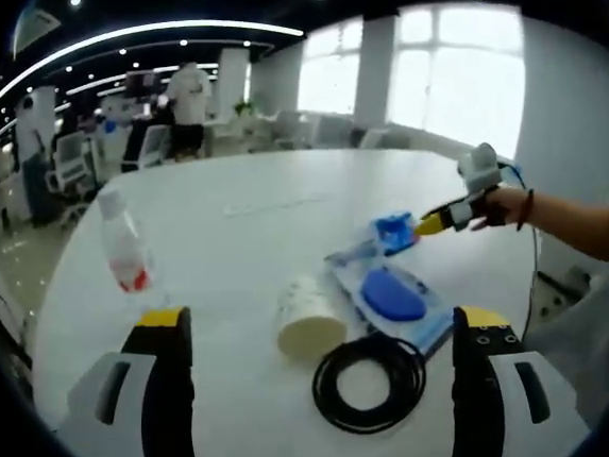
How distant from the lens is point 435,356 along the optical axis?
21.2 centimetres

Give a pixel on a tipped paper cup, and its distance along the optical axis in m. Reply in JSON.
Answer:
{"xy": [308, 317], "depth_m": 0.198}

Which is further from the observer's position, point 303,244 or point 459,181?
point 459,181

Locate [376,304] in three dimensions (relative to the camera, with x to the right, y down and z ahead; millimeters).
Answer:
(95, 103, 280)

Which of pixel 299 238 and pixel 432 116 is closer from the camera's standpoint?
pixel 299 238

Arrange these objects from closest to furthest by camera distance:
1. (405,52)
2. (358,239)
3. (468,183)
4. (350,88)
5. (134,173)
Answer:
(468,183) < (358,239) < (134,173) < (405,52) < (350,88)

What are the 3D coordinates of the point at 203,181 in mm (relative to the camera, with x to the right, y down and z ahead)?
(-337, -152, 686)

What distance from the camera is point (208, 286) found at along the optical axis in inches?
12.06

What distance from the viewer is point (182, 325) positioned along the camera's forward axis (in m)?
0.08

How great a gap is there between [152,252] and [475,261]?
651mm

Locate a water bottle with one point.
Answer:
(123,243)

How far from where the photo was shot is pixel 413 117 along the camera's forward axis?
2243 millimetres

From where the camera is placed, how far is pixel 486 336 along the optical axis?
62 millimetres

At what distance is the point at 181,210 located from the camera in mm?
500

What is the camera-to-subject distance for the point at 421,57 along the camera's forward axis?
1.84 meters

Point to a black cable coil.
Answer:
[368,382]

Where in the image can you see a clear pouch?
(391, 297)

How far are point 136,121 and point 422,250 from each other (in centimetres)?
243.8

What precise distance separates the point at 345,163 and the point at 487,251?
736mm

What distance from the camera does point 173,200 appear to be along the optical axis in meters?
0.55

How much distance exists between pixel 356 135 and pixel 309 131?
1.939 feet
